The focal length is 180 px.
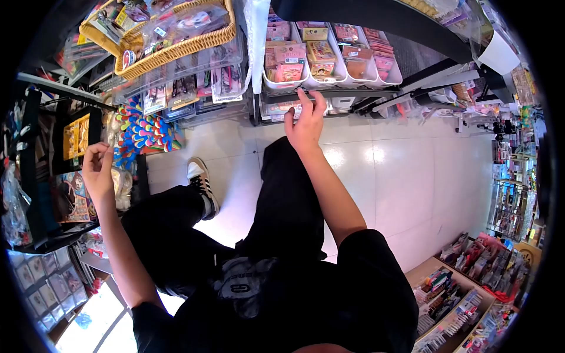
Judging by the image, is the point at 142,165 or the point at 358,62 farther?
the point at 142,165

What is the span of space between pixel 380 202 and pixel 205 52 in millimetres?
1064

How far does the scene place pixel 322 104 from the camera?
1.142 feet

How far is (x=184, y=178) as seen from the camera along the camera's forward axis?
31.06 inches

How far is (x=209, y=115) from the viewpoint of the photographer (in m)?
0.742

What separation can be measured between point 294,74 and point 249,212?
64.1 centimetres

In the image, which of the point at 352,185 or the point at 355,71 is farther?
the point at 352,185

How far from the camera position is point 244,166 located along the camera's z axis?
812 millimetres

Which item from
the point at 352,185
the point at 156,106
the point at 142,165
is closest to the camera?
the point at 156,106

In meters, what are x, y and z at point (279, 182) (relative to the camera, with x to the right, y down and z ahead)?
(0.014, 0.012, 0.513)

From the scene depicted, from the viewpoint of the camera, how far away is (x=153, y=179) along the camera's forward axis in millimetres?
776

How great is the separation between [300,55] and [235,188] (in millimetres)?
633

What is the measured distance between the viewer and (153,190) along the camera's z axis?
2.572 feet

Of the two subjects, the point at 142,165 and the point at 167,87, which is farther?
the point at 142,165

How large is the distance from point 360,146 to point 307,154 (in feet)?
1.948

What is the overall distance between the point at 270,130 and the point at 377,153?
58.6 centimetres

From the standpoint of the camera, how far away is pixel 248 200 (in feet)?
2.706

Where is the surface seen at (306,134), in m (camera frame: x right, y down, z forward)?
(0.073, -0.102, 0.403)

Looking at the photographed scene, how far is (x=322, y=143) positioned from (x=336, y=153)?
0.280ft

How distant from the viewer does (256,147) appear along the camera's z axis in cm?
81.0

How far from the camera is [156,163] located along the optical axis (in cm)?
76.5

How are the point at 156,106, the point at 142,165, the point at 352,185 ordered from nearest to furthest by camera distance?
the point at 156,106 < the point at 142,165 < the point at 352,185

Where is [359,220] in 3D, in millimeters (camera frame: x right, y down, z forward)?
(204, 101, 394)
